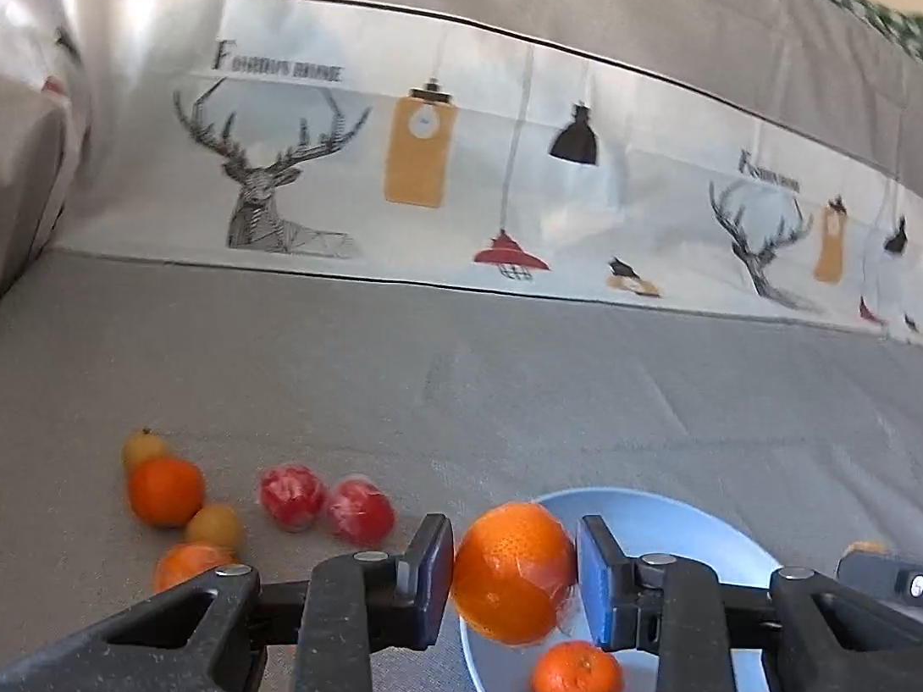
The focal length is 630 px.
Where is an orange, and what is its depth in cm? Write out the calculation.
Position in the image: (514, 579)
Edge pixels: (459, 547), (567, 595)
Apparent span = √((567 - 459)² + (595 - 547)²) = 118 px
True span ≈ 2.7 cm
Distance = focal length × true span / apparent span = 630 × 2.7 / 118 = 14.4 cm
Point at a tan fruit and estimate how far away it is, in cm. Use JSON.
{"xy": [218, 525], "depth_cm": 25.2}
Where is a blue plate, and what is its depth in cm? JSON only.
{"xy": [645, 522], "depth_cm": 34.9}
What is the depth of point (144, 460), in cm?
25.7
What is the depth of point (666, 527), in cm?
34.9
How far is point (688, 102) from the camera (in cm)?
67.5
